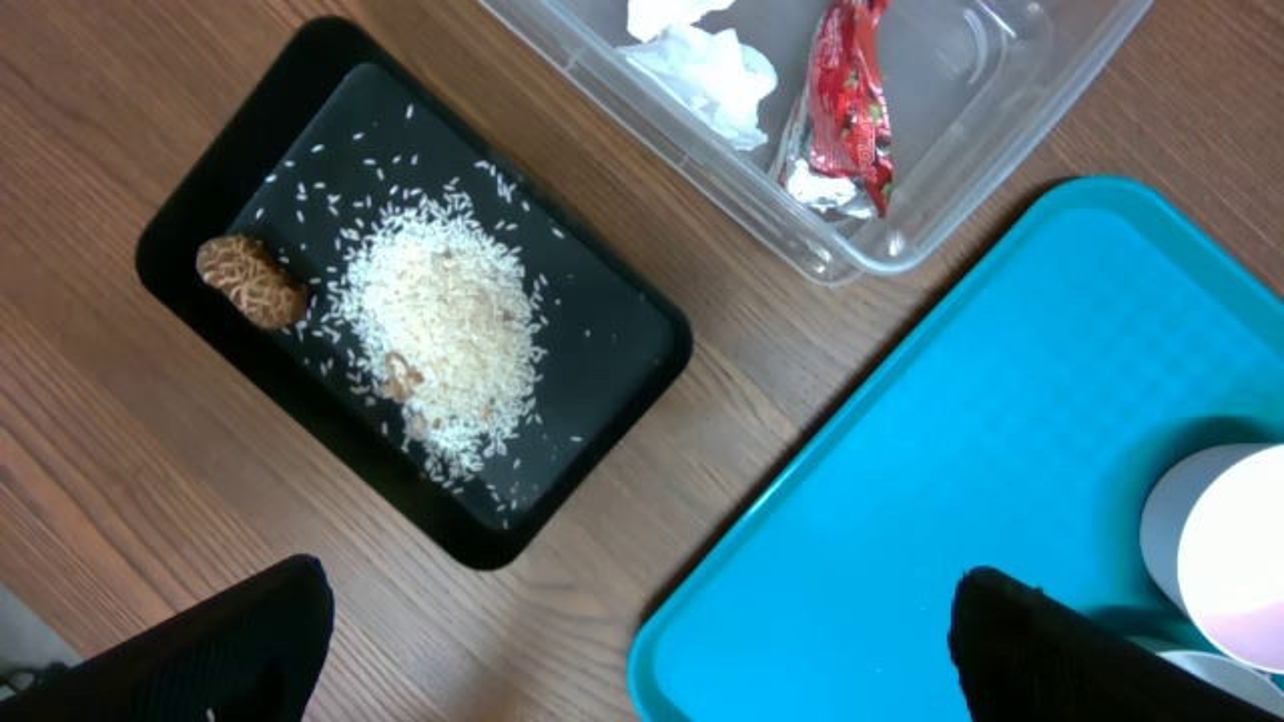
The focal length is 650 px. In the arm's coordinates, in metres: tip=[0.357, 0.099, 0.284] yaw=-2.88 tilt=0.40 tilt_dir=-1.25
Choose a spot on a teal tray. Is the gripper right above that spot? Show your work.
Teal tray: at (1090, 364)
Going straight down, the gripper lands at: (655, 392)
Gap right in the picture: about 0.250 m
Gap up in the picture: about 0.019 m
Picture right, in the arm's axes = (cos(yaw), sin(yaw)) = (cos(-2.88), sin(-2.88)) = (-0.966, -0.259)
Picture up, in the arm's axes = (-sin(yaw), cos(yaw)) = (0.259, -0.966)
Move = gap right * picture right + gap up * picture up = 0.250 * (-0.966, -0.259) + 0.019 * (0.259, -0.966) = (-0.237, -0.083) m
Target = tip + move = (0.357, 0.099) + (-0.237, -0.083) = (0.120, 0.016) m
Length of the move = sqrt((-0.237)^2 + (-0.083)^2) = 0.251 m
Lined up (within 0.02 m)? 0.251 >= 0.02, so no
